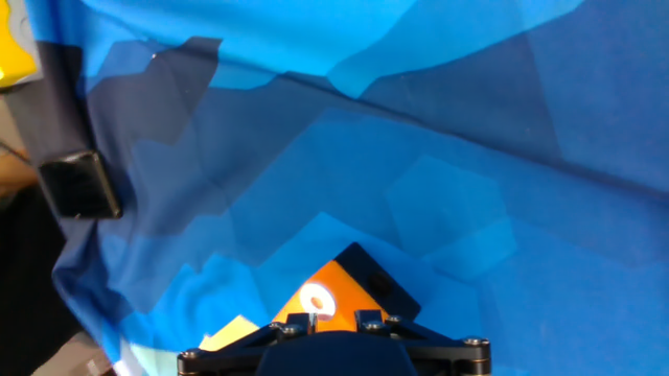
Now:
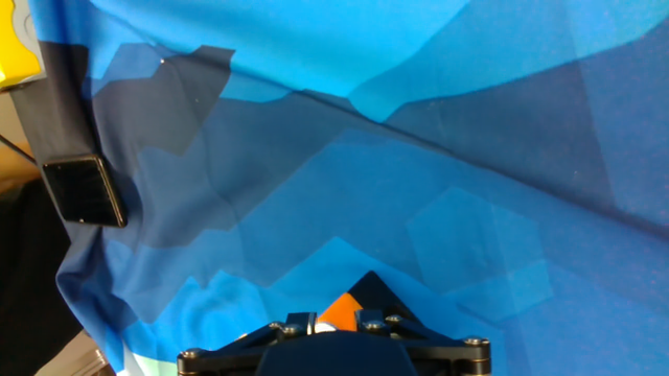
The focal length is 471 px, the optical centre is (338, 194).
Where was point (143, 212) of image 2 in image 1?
[137, 203]
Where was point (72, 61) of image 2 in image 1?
[67, 61]
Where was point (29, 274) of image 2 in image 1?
[23, 280]
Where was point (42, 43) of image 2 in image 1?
[38, 42]
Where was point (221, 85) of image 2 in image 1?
[210, 74]
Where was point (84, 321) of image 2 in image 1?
[80, 315]
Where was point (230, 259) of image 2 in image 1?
[222, 243]
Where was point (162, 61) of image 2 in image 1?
[154, 55]
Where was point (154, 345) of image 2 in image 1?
[150, 335]
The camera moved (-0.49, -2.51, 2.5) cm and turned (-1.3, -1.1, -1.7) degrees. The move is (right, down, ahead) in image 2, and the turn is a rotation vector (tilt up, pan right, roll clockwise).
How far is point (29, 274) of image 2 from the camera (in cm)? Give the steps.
Same point in image 1: (23, 280)
Lens distortion: small
With the camera's turn undone = (23, 280) rotated by (1.3, 1.1, 1.7) degrees = (35, 259)
Parallax in y = 259 − 274 = -15 px
Pixels from centre = 259 − 194 = 65 px
Depth = (focal length × move down − pixels from centre × move ahead) ÷ parallax = (471 × (-2.51) − 65 × 2.5) ÷ (-15) = (-1182.21 − 162.5) ÷ (-15) = -1344.71 ÷ (-15) = 89.6 cm
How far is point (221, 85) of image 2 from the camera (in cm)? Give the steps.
Same point in image 1: (210, 74)
Lens distortion: small
With the camera's turn undone = (210, 74) rotated by (1.3, 1.1, 1.7) degrees = (223, 60)
Parallax in y = 60 − 85 = -25 px
Pixels from centre = 60 − 194 = -134 px
Depth = (focal length × move down − pixels from centre × move ahead) ÷ parallax = (471 × (-2.51) − (-134) × 2.5) ÷ (-25) = (-1182.21 − (-335)) ÷ (-25) = -847.21 ÷ (-25) = 33.9 cm
